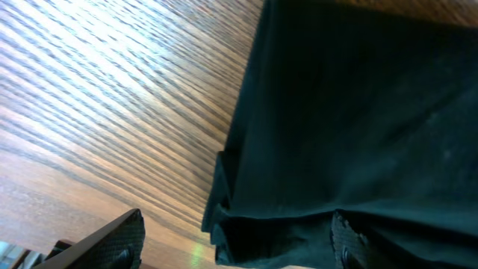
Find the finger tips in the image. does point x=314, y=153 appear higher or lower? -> Higher.
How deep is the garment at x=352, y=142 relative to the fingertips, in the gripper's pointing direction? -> 1.7 centimeters.
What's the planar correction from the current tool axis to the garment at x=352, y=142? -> Right 4.7 centimeters, up 2.6 centimeters.
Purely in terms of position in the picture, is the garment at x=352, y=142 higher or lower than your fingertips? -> Higher.
